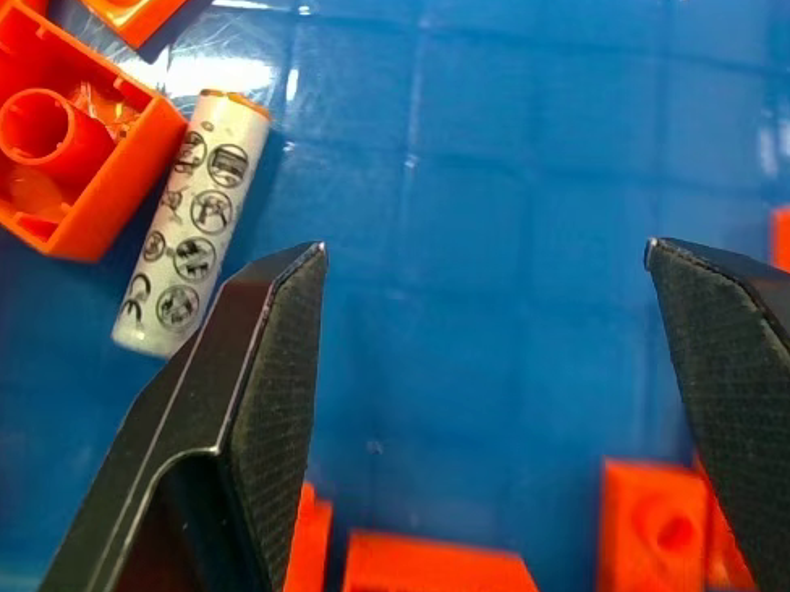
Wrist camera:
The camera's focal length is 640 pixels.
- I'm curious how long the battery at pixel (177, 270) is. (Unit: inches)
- About 1.9 inches.
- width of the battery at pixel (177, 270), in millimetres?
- Close to 14 millimetres.
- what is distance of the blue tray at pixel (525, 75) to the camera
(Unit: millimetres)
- The camera is 135 millimetres from the blue tray at pixel (525, 75).
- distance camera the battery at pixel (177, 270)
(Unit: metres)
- Close to 0.112 metres.
